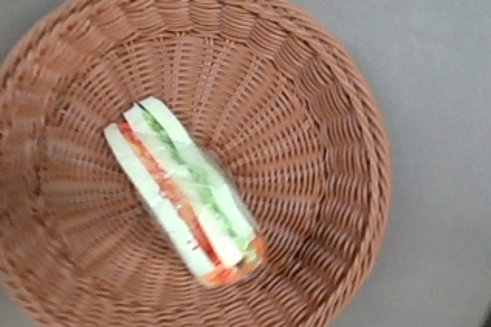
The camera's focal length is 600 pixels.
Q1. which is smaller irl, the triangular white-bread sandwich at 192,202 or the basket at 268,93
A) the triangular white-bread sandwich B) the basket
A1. A)

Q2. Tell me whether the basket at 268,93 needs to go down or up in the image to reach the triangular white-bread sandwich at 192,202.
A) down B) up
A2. A)

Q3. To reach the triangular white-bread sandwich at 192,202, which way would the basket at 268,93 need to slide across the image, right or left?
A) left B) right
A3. A)

